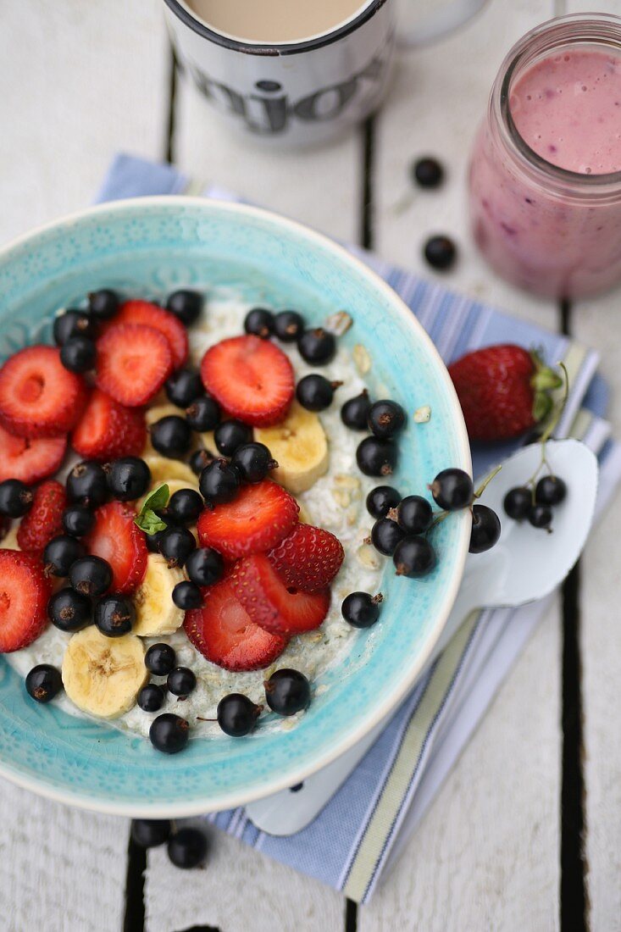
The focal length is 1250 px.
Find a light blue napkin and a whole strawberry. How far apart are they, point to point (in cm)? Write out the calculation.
Light blue napkin: pixel (478, 641), depth ≈ 49.1 cm
Whole strawberry: pixel (502, 391), depth ≈ 47.8 cm
Offset in the image plane ≈ 9.8 cm
Depth offset = 49.1 - 47.8 = 1.3 cm
Straight-line distance = √(offset in the image plane² + depth offset²) = √(9.8² + 1.3²) = 9.9 cm
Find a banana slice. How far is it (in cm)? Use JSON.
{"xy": [296, 448], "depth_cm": 46.4}
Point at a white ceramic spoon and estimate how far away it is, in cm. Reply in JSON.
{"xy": [479, 588], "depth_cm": 48.5}
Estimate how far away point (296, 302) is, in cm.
47.8
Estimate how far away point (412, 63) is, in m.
0.543
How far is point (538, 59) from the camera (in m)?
0.467
